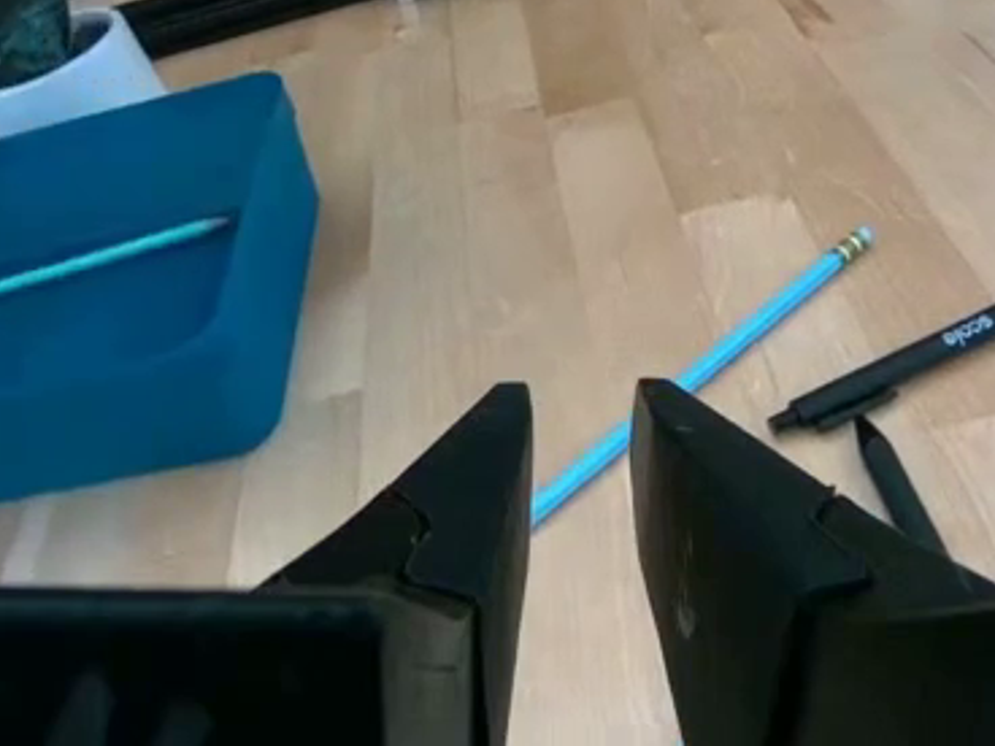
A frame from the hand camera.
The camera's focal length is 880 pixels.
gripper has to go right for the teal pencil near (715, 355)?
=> yes
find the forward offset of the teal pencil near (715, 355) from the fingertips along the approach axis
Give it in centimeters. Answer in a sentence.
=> Measured along the approach axis, the fingertips are short of the teal pencil near (715, 355) by 19 centimeters.
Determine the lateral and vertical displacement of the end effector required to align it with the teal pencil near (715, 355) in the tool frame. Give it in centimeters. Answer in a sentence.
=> Aligning the claw with the teal pencil near (715, 355) in the gripper's own frame takes 6 centimeters right and 8 centimeters down.
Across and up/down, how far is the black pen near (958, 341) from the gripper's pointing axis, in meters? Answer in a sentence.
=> The alignment correction needed for the black pen near (958, 341) in gripper coordinates is 0.14 meters right and 0.07 meters down.
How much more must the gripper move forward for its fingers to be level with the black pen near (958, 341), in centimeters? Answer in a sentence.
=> The fingertips would draw level with the black pen near (958, 341) after a forward move of 17 centimeters.
